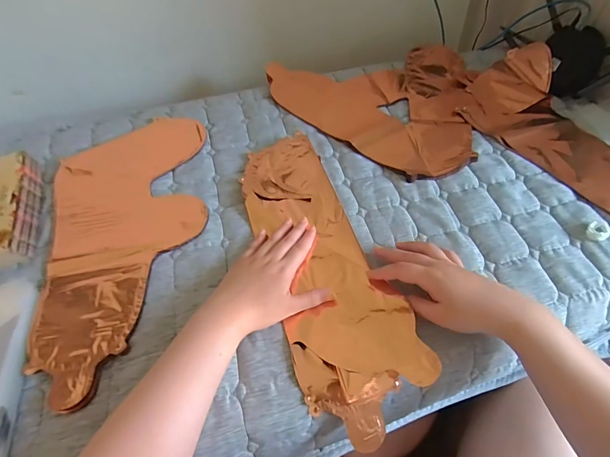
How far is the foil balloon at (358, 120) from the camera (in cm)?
63.1
